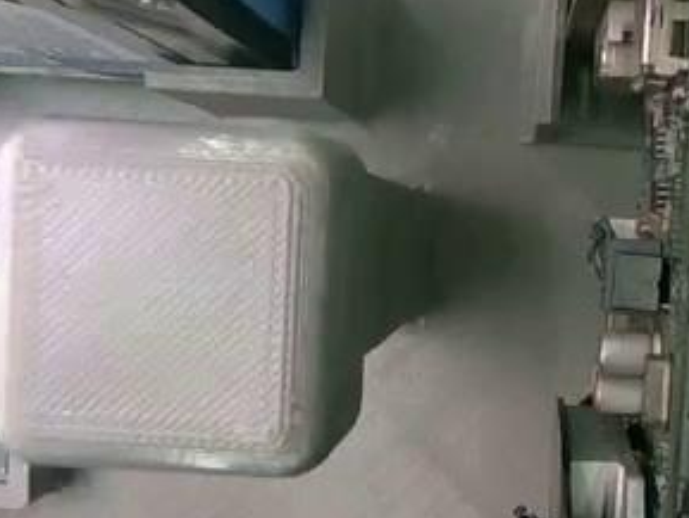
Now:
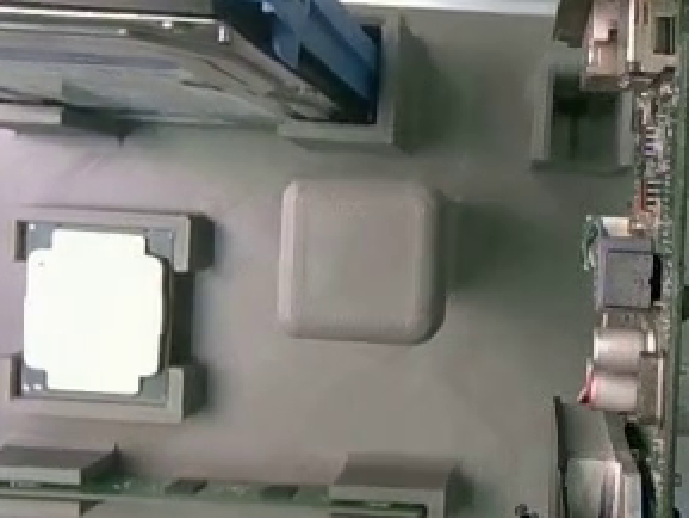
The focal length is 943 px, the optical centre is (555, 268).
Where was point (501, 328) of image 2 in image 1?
[490, 369]
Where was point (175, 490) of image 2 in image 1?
out of view
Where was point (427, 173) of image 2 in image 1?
[384, 148]
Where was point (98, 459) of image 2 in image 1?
out of view
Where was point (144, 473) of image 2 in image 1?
out of view
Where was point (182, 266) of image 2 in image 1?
hidden
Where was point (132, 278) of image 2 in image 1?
out of view
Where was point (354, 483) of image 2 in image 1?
out of view
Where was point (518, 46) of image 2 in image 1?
out of view
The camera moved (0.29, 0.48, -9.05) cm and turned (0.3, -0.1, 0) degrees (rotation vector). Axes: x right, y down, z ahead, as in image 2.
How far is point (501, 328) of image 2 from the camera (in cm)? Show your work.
Same point in image 1: (490, 369)
Lens distortion: small
With the camera's turn undone = (490, 369) rotated by (-0.3, 0.1, 0) degrees = (492, 374)
Parallax in y = 374 - 328 = 46 px
Pixels from centre = 374 - 268 = 106 px
Depth = (focal length × move down - pixels from centre × move ahead) / parallax = (943 × 0.48 - 106 × (-9.05)) / 46 = (452.64 - (-959.3)) / 46 = 1411.94 / 46 = 30.7 cm
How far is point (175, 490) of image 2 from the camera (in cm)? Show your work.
Same point in image 1: out of view, so can't triangulate
Depth ≈ 28.9 cm
